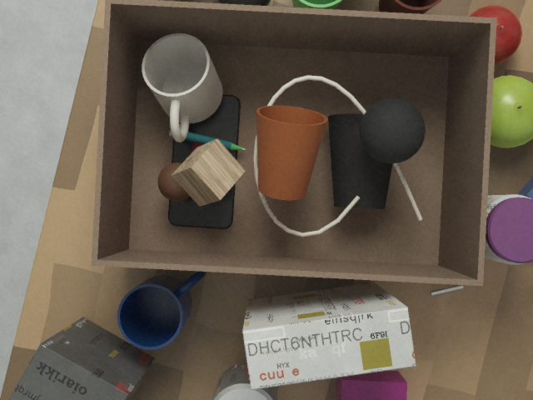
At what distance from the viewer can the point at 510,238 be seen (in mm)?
750

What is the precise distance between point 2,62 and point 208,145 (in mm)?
906

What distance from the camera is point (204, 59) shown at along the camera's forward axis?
85.1 cm

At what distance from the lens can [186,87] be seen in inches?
34.51

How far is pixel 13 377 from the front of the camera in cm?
89.8

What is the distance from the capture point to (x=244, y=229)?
2.939 feet

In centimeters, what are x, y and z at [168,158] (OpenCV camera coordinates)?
(-11.7, -4.9, 89.6)

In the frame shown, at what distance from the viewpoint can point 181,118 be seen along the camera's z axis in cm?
84.7

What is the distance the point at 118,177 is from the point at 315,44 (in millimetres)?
271

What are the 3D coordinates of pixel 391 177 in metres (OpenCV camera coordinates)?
(0.149, -0.027, 0.896)

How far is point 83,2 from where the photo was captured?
1.533m

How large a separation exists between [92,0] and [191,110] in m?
0.811

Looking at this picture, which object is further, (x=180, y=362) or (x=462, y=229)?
(x=180, y=362)

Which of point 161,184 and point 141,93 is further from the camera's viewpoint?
point 141,93

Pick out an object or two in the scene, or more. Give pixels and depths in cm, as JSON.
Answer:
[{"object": "mug", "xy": [156, 310], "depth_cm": 89.5}, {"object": "block", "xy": [208, 172], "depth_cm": 78.0}]

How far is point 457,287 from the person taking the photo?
89.3 cm

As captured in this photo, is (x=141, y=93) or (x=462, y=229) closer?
(x=462, y=229)
